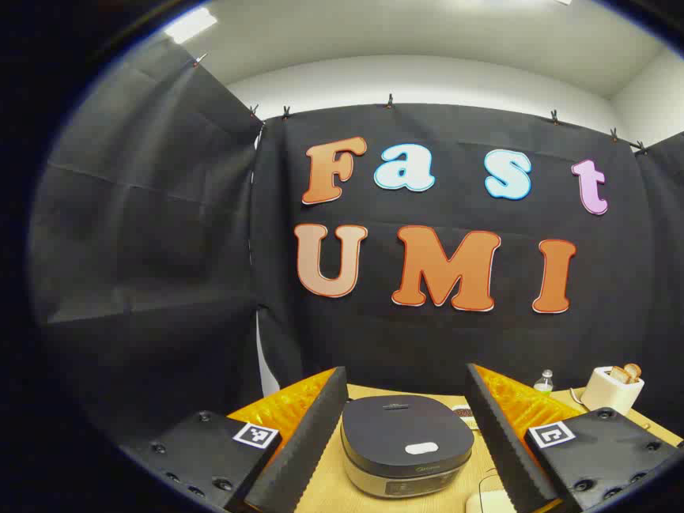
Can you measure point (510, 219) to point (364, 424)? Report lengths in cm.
85.4 cm.

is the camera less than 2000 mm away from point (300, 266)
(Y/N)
Y.

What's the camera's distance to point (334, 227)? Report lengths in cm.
100.6 cm.

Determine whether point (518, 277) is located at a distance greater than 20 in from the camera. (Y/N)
Y.

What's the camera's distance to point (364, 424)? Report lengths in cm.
34.7 cm.

